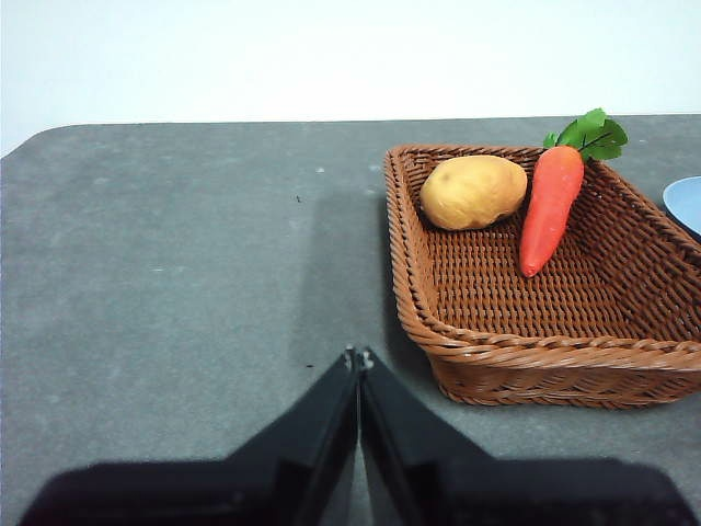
Suppose the picture is shown in a mirror. Does the tan potato then appear on the left? Yes
Sharing only one half of the picture, left or right, which half would mostly show the wicker basket at pixel (631, 344)? Right
From which side should air be blown at the tan potato to move it toward the photo's middle, left or right? Right
